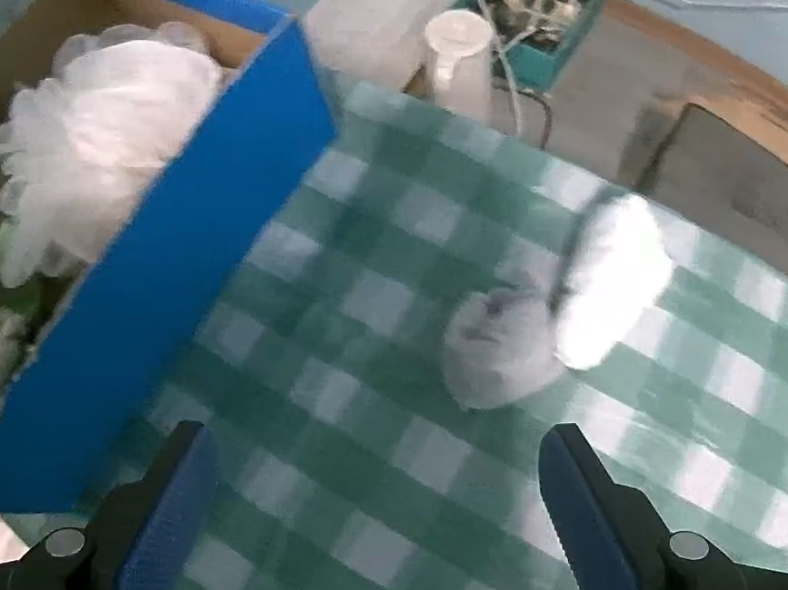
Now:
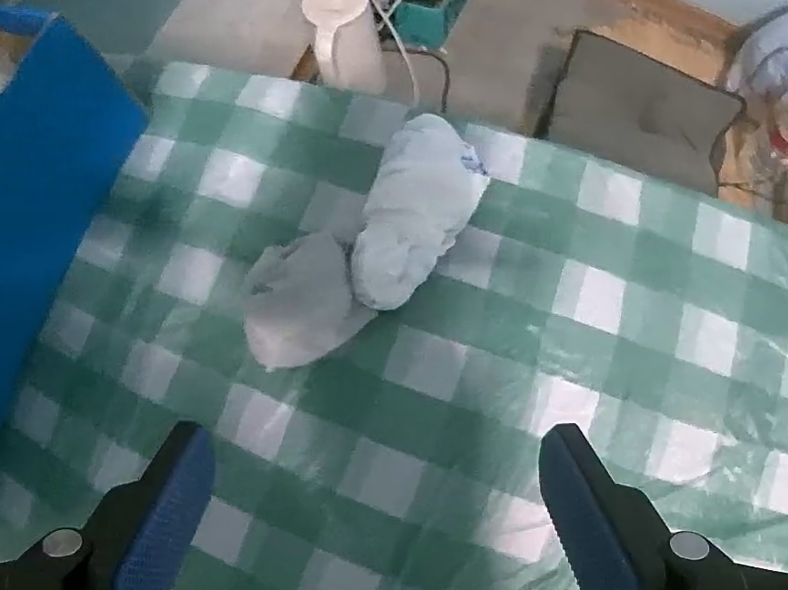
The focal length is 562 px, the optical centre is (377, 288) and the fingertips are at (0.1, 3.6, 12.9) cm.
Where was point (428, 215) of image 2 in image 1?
[630, 291]
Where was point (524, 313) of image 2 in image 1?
[683, 387]
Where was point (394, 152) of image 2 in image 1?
[604, 228]
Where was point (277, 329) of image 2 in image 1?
[482, 374]
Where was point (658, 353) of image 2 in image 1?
[779, 435]
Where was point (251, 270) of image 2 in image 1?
[456, 313]
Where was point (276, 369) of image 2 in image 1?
[469, 410]
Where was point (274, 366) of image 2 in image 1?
[469, 407]
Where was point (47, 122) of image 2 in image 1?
[258, 123]
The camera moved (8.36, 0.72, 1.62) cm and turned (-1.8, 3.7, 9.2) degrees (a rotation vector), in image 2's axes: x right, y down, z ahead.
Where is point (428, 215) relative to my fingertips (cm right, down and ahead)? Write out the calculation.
In image 1: (630, 291)
Lens distortion: too large to triangulate
Estimated depth ≈ 24.8 cm
Right of the camera = (x - centre x) × depth / focal length = (428 - 377) × 24.8 / 562 = 2.3 cm
Down from the camera = (y - centre y) × depth / focal length = (215 - 288) × 24.8 / 562 = -3.2 cm
From the fingertips = (right, down, depth) - fingertips = (2.3, -3.2, 24.8) - (0.1, 3.6, 12.9) = (2.2, -6.8, 11.9) cm
Is that point where the fingertips would close? no
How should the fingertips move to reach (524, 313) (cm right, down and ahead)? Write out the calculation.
In image 1: (683, 387)
Lens distortion: too large to triangulate
Estimated depth ≈ 26.7 cm
Right of the camera ≈ 7.2 cm
Down from the camera ≈ 1.2 cm
From the fingertips = (right, down, depth) - fingertips = (7.2, 1.2, 26.7) - (0.1, 3.6, 12.9) = (7.1, -2.4, 13.8) cm
Is that point where the fingertips would close? no
